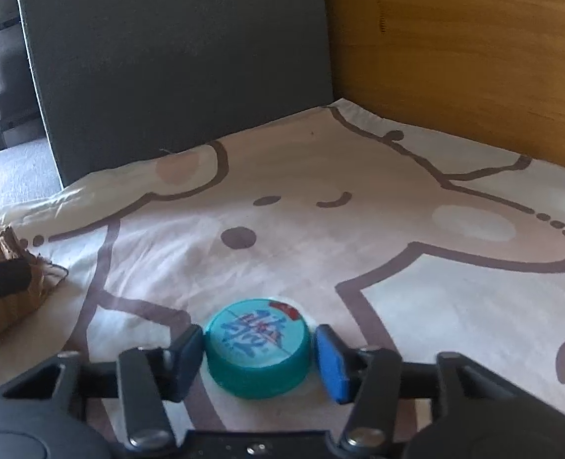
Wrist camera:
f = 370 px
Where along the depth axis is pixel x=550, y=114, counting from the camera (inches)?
10.2

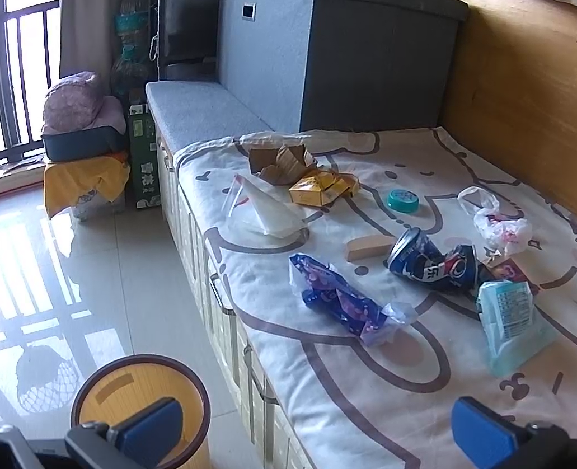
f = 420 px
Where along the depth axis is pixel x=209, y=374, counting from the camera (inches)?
39.1

